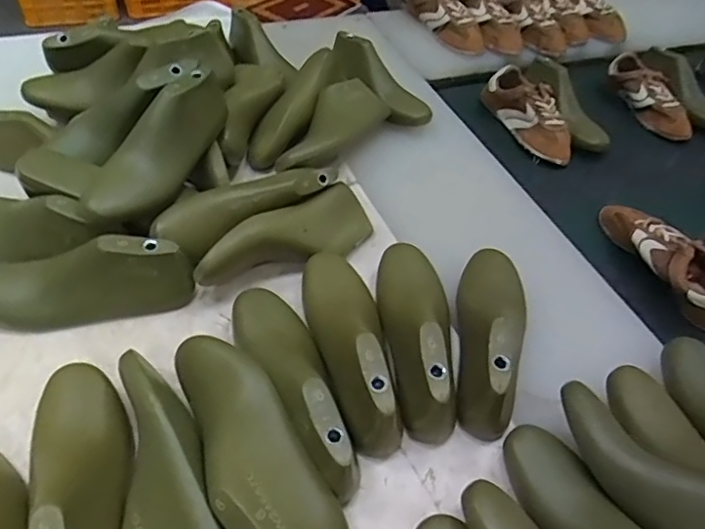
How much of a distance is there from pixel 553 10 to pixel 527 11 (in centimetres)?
7.5

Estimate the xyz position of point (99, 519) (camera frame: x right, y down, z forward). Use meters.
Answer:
(-0.198, 0.200, 0.438)

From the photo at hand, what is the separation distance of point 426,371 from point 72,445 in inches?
11.79

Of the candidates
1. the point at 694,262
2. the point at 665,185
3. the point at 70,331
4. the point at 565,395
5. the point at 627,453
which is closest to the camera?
the point at 627,453

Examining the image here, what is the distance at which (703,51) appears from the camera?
130.3 cm

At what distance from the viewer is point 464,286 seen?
60.8cm

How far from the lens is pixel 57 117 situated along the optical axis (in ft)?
2.614

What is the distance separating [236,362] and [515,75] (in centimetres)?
77.3

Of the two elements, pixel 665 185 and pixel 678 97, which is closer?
pixel 665 185

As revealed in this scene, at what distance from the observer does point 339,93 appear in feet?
2.661

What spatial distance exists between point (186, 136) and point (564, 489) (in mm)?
522

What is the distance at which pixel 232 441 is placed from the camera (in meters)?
0.449

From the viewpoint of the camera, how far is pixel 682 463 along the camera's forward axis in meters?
0.474

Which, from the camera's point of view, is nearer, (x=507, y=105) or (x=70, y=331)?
(x=70, y=331)

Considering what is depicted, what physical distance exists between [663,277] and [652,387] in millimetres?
251

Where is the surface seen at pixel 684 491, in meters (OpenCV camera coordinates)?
(0.266, 0.182, 0.448)

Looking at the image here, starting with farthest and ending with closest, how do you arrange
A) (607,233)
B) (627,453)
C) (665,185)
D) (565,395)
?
(665,185)
(607,233)
(565,395)
(627,453)

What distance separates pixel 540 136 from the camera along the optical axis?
37.05 inches

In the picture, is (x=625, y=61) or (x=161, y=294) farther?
(x=625, y=61)

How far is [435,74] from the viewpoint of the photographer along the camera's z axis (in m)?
1.103

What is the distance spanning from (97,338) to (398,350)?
12.38 inches

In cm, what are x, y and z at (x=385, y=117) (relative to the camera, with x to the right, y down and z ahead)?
(5.0, -22.4, 85.3)

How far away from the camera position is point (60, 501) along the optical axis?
0.421m
